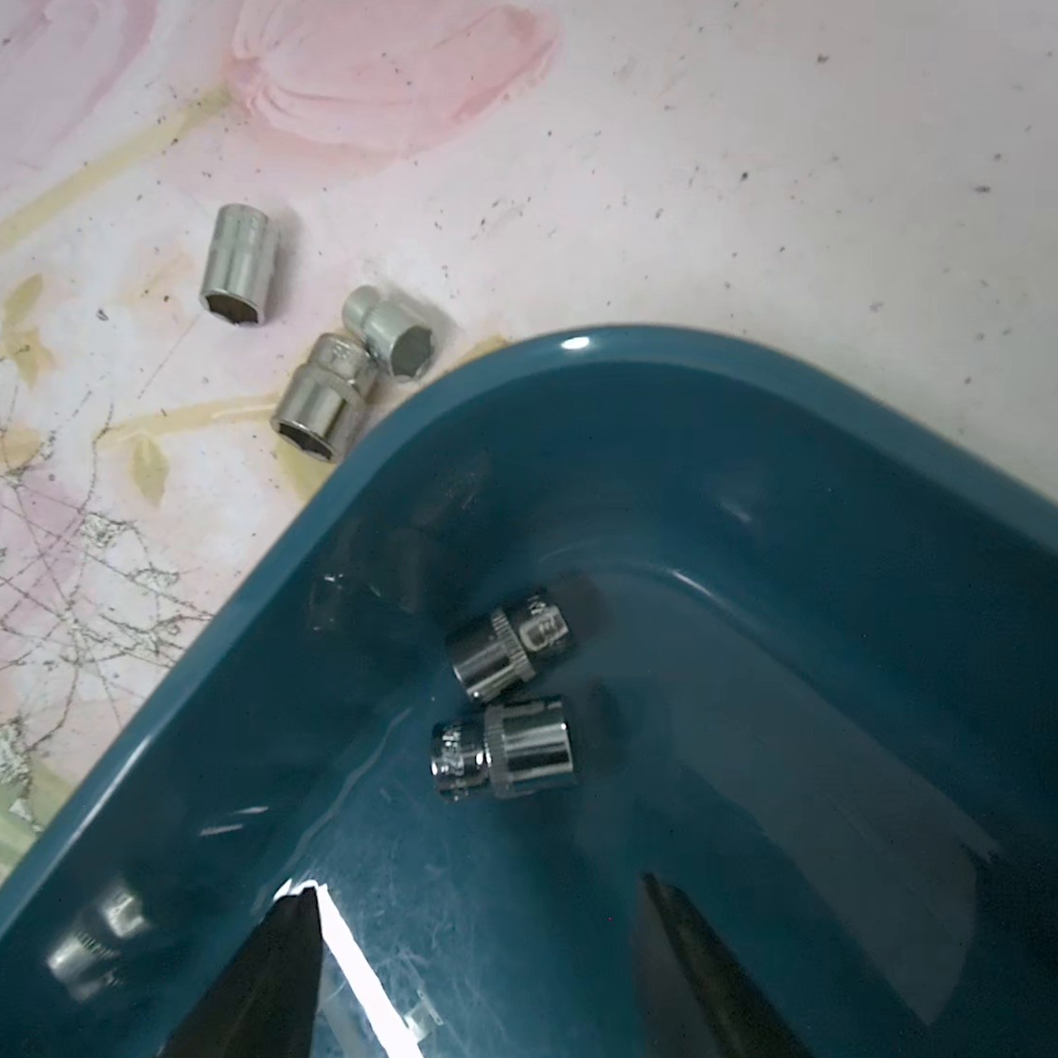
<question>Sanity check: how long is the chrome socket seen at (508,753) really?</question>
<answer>Looks like 30 mm.</answer>
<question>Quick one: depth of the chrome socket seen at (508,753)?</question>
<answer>About 131 mm from the camera.</answer>
